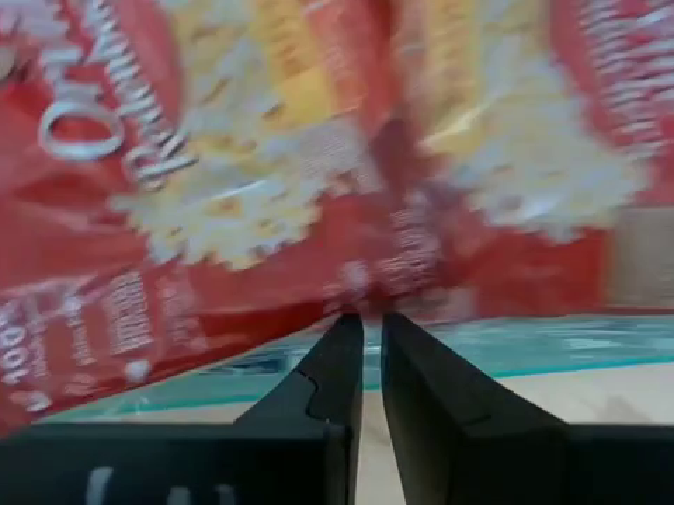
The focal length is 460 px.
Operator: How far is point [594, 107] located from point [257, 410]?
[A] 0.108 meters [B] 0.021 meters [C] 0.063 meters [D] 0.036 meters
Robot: A
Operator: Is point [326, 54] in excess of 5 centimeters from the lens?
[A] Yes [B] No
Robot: A
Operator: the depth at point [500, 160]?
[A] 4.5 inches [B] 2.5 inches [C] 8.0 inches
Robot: A
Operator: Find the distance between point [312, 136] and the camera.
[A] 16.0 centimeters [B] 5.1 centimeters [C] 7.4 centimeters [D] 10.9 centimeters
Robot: D
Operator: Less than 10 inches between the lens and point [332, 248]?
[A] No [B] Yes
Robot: B
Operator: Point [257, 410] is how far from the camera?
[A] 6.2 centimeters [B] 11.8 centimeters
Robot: A
